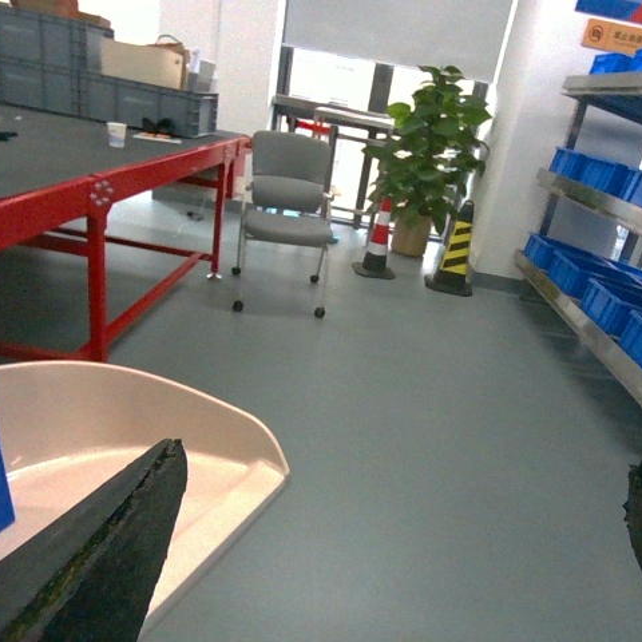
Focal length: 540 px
the cream dustpan-shaped tray forward offset from fingertips along the gripper's axis (centimetres) ... 17
L/R of the cream dustpan-shaped tray w.r.t. gripper ... left
